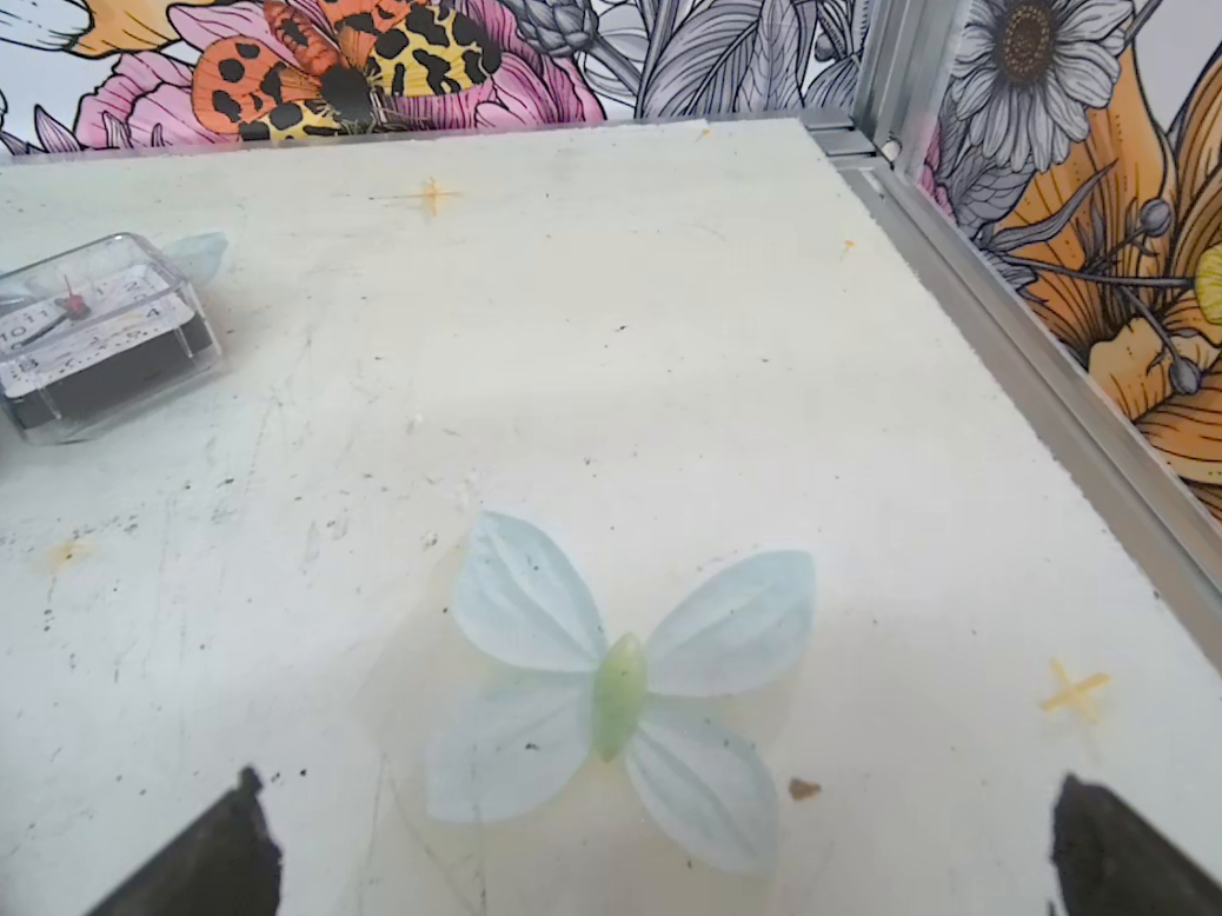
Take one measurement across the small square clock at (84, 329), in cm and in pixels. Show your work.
Physical size ≈ 6.0 cm
Endpoints: (50, 256), (124, 414)
Size in pixels = √((124 − 50)² + (414 − 256)²) = 174 px
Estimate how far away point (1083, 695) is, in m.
0.22
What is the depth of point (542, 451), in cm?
26.2
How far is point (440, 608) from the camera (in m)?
0.22
